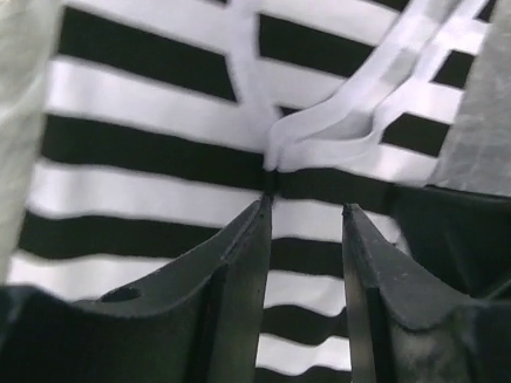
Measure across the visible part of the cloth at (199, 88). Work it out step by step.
Real size ≈ 19.5 cm
Opposite edges: (61, 35), (428, 176)
Size in pixels = √((428 − 61)² + (176 − 35)²) = 393 px
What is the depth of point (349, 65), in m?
0.227
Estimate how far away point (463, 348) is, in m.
0.031
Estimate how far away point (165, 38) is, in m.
0.182
